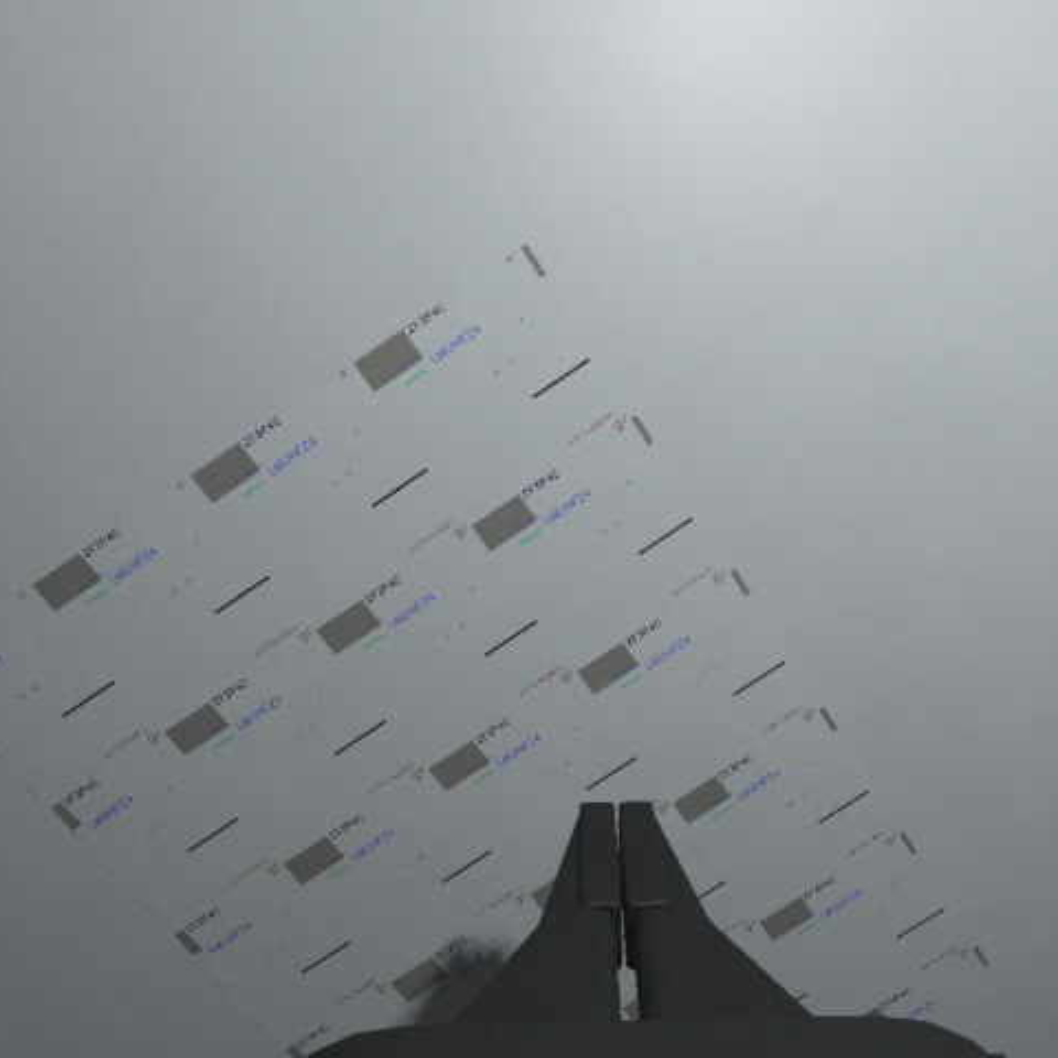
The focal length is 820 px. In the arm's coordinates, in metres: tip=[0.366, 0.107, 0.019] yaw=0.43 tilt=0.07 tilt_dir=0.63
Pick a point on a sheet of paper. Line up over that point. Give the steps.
Sheet of paper: at (446, 697)
Going straight down, the gripper lands at: (586, 679)
Offset right in the image ≈ -0.043 m
Offset up in the image ≈ -0.005 m
Image right, in the arm's axes = (cos(yaw), sin(yaw)) = (cos(0.43), sin(0.43)) = (0.909, 0.417)
Image up, in the arm's axes = (-sin(yaw), cos(yaw)) = (-0.417, 0.909)
Move = offset right · image right + offset up · image up = -0.043 · (0.909, 0.417) + (-0.005) · (-0.417, 0.909) = (-0.037, -0.022) m
New position = tip + move = (0.366, 0.107) + (-0.037, -0.022) = (0.329, 0.085) m
Length of the move = √((-0.037)² + (-0.022)²) = 0.043 m
Lined up before the move (within 0.02 m)? 0.043 ≥ 0.02, so no
